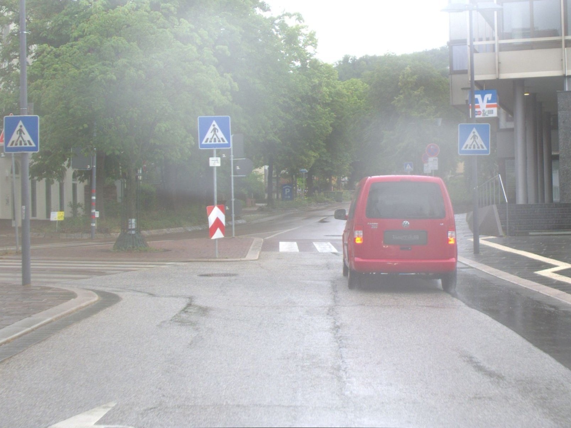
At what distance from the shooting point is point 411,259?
18521 millimetres

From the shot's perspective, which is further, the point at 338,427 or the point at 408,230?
the point at 408,230

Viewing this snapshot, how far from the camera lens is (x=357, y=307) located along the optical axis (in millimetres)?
16437

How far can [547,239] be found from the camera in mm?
29178

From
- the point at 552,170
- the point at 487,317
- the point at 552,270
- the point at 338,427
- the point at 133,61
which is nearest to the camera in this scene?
the point at 338,427

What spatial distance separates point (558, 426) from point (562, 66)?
39.3 meters

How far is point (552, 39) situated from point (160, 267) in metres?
25.2

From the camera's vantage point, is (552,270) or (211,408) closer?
(211,408)

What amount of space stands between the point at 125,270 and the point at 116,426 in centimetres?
1640

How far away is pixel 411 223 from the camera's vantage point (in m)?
18.5

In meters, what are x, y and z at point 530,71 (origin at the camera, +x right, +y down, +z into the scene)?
(9.30, -5.36, 46.28)

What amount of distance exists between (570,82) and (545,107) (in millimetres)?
3040

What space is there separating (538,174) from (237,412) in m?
40.5

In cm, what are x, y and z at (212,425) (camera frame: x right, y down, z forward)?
(-48, 139, 809)

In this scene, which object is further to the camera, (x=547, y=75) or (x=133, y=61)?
(x=547, y=75)

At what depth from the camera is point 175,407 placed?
8779mm

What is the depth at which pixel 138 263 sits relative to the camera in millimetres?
27201

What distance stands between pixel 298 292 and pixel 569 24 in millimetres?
35611

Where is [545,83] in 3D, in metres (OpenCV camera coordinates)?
(10.56, -5.27, 49.57)

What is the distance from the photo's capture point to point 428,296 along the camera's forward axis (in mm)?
18470

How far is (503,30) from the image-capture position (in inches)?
2169

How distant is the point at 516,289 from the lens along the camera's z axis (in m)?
19.8

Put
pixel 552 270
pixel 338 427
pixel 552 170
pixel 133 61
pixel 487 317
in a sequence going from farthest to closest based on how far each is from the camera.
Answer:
pixel 552 170, pixel 133 61, pixel 552 270, pixel 487 317, pixel 338 427
